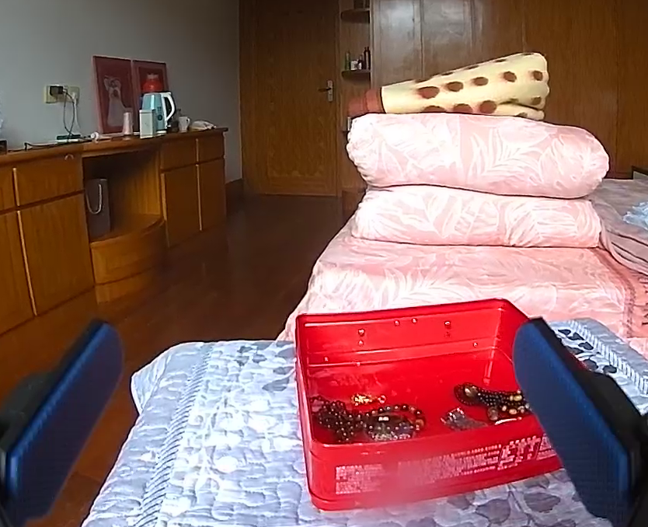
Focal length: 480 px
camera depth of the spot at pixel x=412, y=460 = 1.0 feet
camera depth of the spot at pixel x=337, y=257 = 3.6 feet
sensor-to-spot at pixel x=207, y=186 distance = 9.5 feet
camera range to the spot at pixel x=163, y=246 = 7.7 feet
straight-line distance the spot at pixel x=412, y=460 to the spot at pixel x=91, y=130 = 8.5 feet
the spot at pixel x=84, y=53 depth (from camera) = 7.2 feet
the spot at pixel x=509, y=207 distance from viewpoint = 3.6 feet
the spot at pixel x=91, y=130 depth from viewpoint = 7.8 feet
